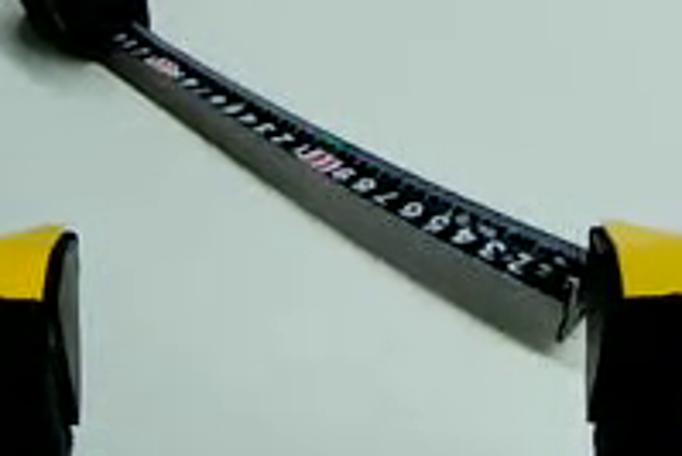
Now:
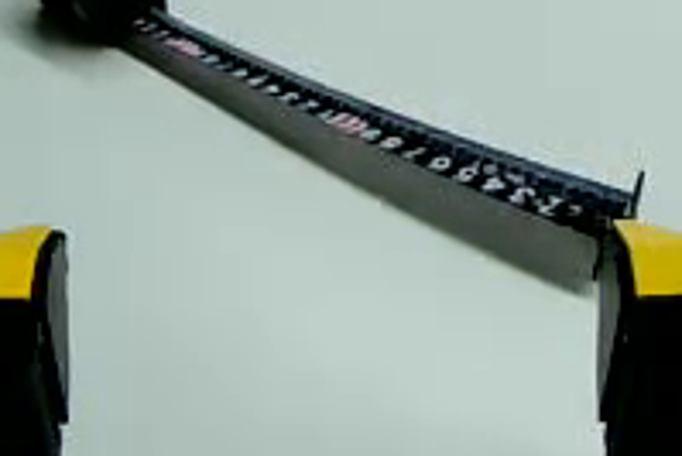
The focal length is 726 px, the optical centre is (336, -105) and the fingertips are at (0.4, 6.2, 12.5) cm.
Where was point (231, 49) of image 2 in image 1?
[210, 73]
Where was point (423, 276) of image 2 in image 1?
[395, 325]
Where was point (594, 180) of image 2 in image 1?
[566, 239]
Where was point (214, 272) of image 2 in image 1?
[182, 304]
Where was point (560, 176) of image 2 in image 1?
[532, 232]
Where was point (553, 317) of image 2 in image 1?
[523, 372]
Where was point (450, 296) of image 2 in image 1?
[416, 348]
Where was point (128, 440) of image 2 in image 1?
[126, 452]
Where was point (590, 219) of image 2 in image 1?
[558, 281]
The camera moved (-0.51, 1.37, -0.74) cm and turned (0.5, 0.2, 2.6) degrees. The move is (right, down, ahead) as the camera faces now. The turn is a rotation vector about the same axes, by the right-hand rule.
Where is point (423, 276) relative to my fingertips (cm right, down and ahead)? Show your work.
In image 1: (395, 325)
Lens distortion: too large to triangulate
Estimated depth ≈ 18.6 cm
Right of the camera ≈ 2.5 cm
Down from the camera ≈ 10.8 cm
Offset = (right, down, depth) - fingertips = (2.5, 10.8, 18.6) - (0.4, 6.2, 12.5) = (2.1, 4.6, 6.1) cm
Is that point where the fingertips would close? no
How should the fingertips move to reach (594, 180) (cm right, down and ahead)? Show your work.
In image 1: (566, 239)
Lens distortion: too large to triangulate
Estimated depth ≈ 20.3 cm
Right of the camera ≈ 8.0 cm
Down from the camera ≈ 8.8 cm
Offset = (right, down, depth) - fingertips = (8.0, 8.8, 20.3) - (0.4, 6.2, 12.5) = (7.6, 2.6, 7.8) cm
Is that point where the fingertips would close? no
